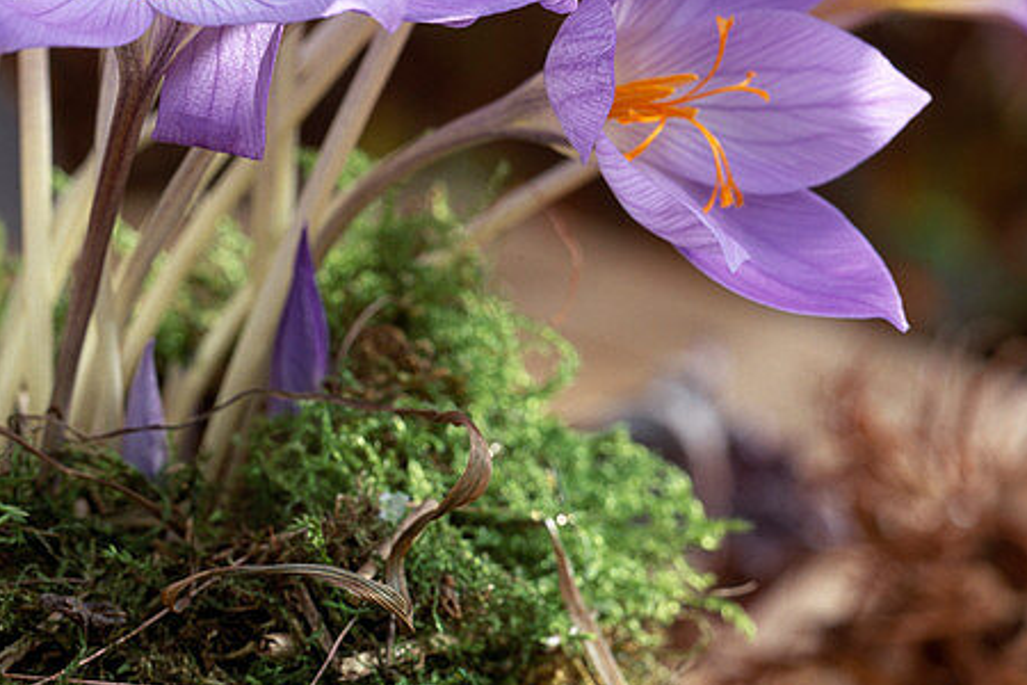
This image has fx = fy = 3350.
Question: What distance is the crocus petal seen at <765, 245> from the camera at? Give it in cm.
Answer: 32.7

